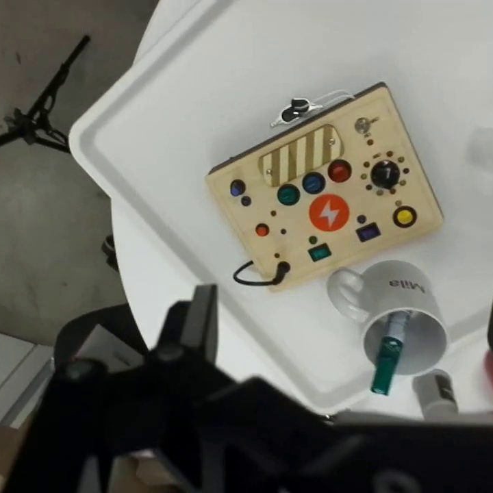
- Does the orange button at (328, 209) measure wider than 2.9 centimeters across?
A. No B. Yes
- B
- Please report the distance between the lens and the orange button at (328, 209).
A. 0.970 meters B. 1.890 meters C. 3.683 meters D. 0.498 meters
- D
